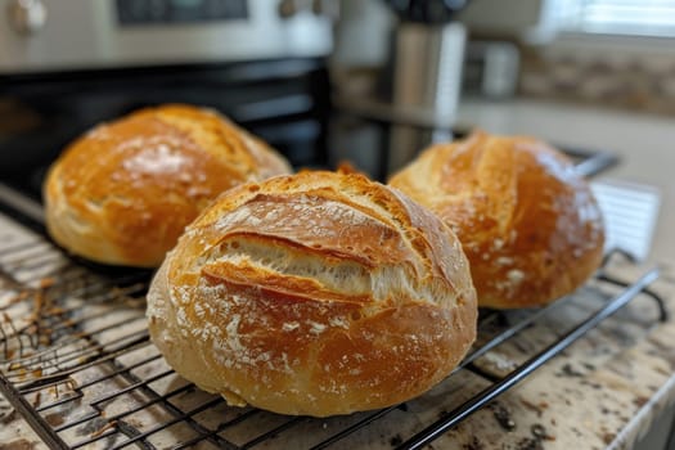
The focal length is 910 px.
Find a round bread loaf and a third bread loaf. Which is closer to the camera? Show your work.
Round bread loaf: pixel (314, 297), depth ≈ 45.2 cm
Third bread loaf: pixel (511, 215), depth ≈ 56.2 cm
Depths: 45.2 < 56.2
Closer to the camera: round bread loaf
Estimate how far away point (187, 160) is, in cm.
61.7
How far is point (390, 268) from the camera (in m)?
0.46
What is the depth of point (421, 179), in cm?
60.2
